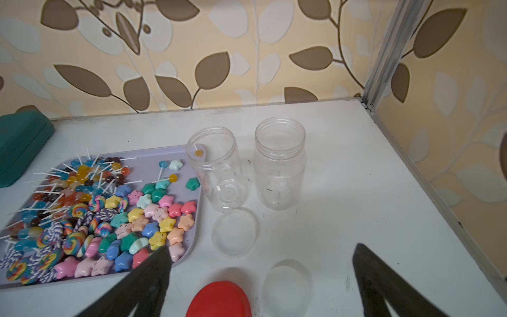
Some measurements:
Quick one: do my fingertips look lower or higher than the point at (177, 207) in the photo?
lower
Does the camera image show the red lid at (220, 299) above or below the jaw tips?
below
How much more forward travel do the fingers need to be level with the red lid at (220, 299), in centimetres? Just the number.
4.5
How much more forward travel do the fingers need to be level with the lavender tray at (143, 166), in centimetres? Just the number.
25.9
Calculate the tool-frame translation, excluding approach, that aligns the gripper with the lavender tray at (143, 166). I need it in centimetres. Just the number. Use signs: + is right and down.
(-24.3, 9.9)
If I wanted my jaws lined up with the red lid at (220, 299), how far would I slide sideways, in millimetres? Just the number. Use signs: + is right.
-41
